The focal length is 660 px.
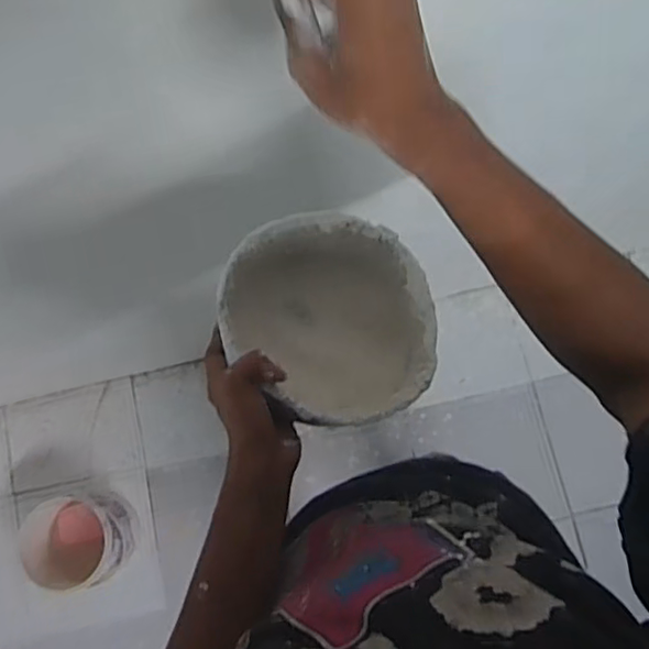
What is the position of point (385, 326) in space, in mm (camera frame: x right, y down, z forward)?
(58, 2, 627)

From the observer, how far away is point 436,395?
58.89 inches

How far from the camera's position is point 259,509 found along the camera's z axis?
1.660 feet

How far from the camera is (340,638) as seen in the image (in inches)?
13.66

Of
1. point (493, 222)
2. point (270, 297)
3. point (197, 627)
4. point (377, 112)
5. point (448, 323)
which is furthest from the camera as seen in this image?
point (448, 323)

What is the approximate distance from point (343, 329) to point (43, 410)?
1.038 meters

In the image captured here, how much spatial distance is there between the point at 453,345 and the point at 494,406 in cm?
17.9

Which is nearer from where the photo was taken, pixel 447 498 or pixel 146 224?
pixel 447 498

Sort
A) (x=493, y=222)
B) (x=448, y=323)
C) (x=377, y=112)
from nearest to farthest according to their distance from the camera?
(x=377, y=112) < (x=493, y=222) < (x=448, y=323)

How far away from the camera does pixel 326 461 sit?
144.9 cm

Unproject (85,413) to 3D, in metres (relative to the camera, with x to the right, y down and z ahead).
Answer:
(-0.526, 0.195, 1.454)

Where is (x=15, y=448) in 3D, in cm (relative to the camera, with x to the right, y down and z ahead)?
(-67.2, 26.9, 144.1)

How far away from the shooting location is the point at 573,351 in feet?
1.436

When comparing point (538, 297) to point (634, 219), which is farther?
point (634, 219)

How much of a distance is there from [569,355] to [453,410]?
99.9 centimetres

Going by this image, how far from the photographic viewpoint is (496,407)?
1367mm

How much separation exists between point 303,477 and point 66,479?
516 mm

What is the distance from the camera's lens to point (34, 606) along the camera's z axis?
1.388 m

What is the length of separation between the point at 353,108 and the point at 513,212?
0.110 meters

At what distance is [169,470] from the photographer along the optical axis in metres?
1.456

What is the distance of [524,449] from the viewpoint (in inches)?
51.76

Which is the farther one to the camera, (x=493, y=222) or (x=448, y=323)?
(x=448, y=323)

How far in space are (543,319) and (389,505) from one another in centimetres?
19.6
